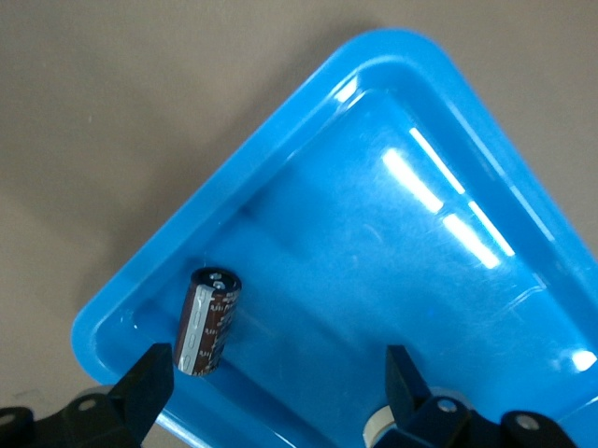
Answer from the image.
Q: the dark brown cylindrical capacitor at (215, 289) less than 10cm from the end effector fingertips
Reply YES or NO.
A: YES.
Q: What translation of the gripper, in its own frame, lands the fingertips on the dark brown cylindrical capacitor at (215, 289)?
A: 3.8cm to the left, then 2.4cm up, then 4.0cm forward.
